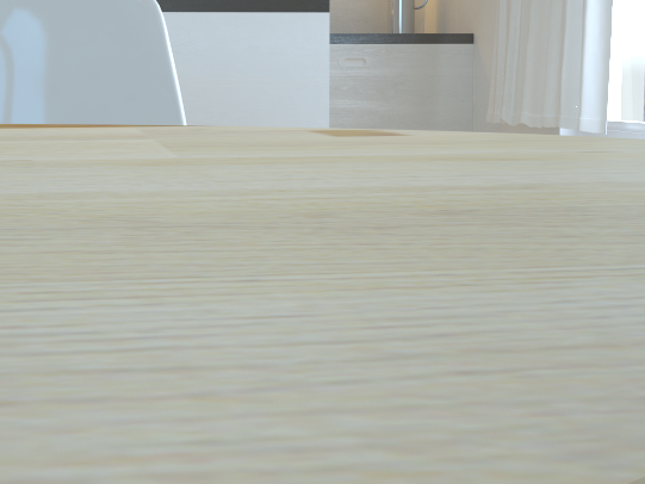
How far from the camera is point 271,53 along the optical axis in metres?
2.22

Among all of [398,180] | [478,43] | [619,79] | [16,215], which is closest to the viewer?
[16,215]

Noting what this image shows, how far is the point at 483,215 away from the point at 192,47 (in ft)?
6.43

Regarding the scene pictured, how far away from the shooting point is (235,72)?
2.21 metres

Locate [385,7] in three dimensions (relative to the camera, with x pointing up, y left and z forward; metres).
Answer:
(1.05, -0.28, 4.70)

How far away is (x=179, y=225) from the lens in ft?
0.86

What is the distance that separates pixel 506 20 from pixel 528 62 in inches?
15.9

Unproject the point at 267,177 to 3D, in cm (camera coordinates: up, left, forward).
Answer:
(2, 2, 40)

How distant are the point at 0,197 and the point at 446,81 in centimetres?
397

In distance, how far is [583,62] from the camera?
123 inches

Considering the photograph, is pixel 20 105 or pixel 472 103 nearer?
pixel 20 105

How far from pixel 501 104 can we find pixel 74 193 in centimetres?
354

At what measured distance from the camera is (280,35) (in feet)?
7.29

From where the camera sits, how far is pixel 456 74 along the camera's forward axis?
4.21 meters

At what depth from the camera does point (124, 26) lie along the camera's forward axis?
4.48ft

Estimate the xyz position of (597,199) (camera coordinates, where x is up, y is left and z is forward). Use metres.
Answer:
(0.01, -0.08, 0.33)

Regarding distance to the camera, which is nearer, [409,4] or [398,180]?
[398,180]

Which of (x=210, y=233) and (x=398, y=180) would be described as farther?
(x=398, y=180)

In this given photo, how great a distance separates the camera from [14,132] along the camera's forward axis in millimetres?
747

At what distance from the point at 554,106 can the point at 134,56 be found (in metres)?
2.16

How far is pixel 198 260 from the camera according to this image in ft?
0.69

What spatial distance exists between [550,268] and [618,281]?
0.02 meters

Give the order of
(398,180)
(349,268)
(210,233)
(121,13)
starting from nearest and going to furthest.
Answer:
(349,268)
(210,233)
(398,180)
(121,13)
